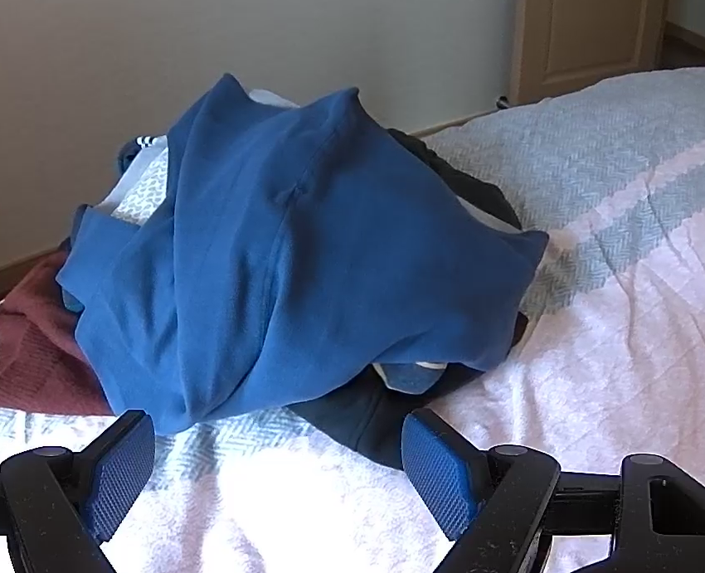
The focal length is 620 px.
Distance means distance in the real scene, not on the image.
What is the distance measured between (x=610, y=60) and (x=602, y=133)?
1498 millimetres

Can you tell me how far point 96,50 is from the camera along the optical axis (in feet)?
4.400

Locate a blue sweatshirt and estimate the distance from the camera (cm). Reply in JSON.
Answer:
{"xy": [291, 263], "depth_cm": 46.7}

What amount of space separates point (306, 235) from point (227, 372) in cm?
12.6

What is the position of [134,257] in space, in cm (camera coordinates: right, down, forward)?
(-18.9, -2.5, 51.4)

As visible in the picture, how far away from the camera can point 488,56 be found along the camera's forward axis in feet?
6.359

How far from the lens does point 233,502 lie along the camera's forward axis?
497mm

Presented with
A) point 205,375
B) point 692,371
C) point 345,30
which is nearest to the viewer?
point 205,375

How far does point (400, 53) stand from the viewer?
1.771m

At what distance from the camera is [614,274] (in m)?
0.714

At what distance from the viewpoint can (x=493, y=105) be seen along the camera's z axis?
2.081 m

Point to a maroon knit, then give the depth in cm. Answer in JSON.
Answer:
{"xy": [34, 346], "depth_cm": 56.3}

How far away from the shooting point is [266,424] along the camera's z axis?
0.544 m

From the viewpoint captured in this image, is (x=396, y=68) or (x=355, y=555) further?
(x=396, y=68)

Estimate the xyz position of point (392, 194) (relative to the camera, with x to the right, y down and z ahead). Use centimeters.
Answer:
(3.7, -8.3, 55.9)

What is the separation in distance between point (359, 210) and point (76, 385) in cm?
31.1

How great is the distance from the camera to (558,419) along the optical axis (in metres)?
0.584

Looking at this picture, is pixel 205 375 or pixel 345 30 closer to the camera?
pixel 205 375

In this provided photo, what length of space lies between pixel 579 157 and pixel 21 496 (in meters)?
0.904
